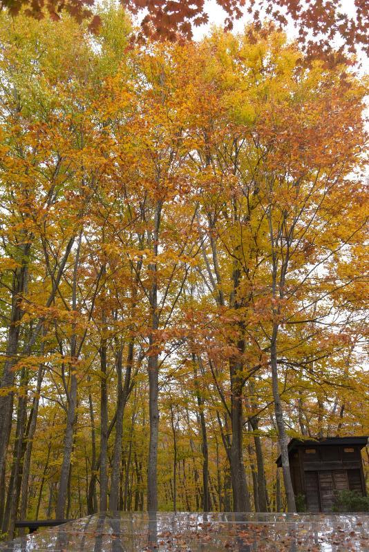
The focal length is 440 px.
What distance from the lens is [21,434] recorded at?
14.0 m

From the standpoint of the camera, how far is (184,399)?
14.1 meters

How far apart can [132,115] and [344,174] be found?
166 inches

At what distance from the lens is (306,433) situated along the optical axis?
59.8ft

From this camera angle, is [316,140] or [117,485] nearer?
[316,140]

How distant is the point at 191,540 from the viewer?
470 centimetres

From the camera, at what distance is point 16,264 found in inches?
337

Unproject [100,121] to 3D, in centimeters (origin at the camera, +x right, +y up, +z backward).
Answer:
(-187, 344, -977)

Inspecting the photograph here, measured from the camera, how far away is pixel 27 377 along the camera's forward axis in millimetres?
12164

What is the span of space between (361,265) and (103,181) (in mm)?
5362

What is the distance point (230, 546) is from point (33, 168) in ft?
23.5

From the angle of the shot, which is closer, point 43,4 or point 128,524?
point 43,4

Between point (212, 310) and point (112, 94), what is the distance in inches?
197

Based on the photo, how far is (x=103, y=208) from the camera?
10.7 metres

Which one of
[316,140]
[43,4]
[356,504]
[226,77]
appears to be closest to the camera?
[43,4]

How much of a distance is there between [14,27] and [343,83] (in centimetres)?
736

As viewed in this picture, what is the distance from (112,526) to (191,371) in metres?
7.88

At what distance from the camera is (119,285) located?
1005cm

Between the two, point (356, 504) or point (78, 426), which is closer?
point (356, 504)

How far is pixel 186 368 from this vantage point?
13406 millimetres

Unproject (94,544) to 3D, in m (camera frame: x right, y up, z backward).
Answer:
(-0.93, -2.76, -4.50)

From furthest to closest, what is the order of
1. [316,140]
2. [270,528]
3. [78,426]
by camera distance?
[78,426], [316,140], [270,528]

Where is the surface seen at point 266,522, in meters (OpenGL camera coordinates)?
(1.06, -3.21, -5.69)
